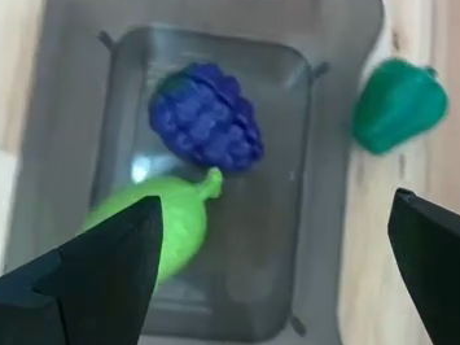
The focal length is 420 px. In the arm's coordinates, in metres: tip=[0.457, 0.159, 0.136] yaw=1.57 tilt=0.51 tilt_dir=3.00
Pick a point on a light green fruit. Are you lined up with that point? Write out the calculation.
Light green fruit: at (184, 222)
Where the gripper would land: (235, 209)
Offset right in the image ~ -0.027 m
Offset up in the image ~ -0.006 m
Image right, in the arm's axes = (cos(yaw), sin(yaw)) = (cos(1.57), sin(1.57)) = (0.001, 1.000)
Image up, in the arm's axes = (-sin(yaw), cos(yaw)) = (-1.000, 0.001)
Move = offset right * image right + offset up * image up = -0.027 * (0.001, 1.000) + (-0.006) * (-1.000, 0.001) = (0.006, -0.027) m
Target = tip + move = (0.457, 0.159) + (0.006, -0.027) = (0.463, 0.132) m
Distance to move = sqrt(0.006**2 + (-0.027)**2) = 0.028 m
Lined up (within 0.02 m)? 0.028 >= 0.02, so no
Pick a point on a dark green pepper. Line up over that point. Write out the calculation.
Dark green pepper: at (399, 105)
Where the gripper would land: (235, 209)
Offset right in the image ~ 0.081 m
Offset up in the image ~ 0.052 m
Image right, in the arm's axes = (cos(yaw), sin(yaw)) = (cos(1.57), sin(1.57)) = (0.001, 1.000)
Image up, in the arm's axes = (-sin(yaw), cos(yaw)) = (-1.000, 0.001)
Move = offset right * image right + offset up * image up = 0.081 * (0.001, 1.000) + 0.052 * (-1.000, 0.001) = (-0.052, 0.081) m
Target = tip + move = (0.457, 0.159) + (-0.052, 0.081) = (0.405, 0.240) m
Distance to move = sqrt((-0.052)**2 + 0.081**2) = 0.096 m
Lined up to begin with (within 0.02 m)? 0.096 >= 0.02, so no
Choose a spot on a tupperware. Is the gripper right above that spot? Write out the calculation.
Tupperware: at (77, 96)
Where the gripper would land: (235, 209)
Offset right in the image ~ -0.091 m
Offset up in the image ~ 0.063 m
Image right, in the arm's axes = (cos(yaw), sin(yaw)) = (cos(1.57), sin(1.57)) = (0.001, 1.000)
Image up, in the arm's axes = (-sin(yaw), cos(yaw)) = (-1.000, 0.001)
Move = offset right * image right + offset up * image up = -0.091 * (0.001, 1.000) + 0.063 * (-1.000, 0.001) = (-0.063, -0.091) m
Target = tip + move = (0.457, 0.159) + (-0.063, -0.091) = (0.394, 0.068) m
Distance to move = sqrt((-0.063)**2 + (-0.091)**2) = 0.111 m
Lined up (within 0.02 m)? 0.111 >= 0.02, so no
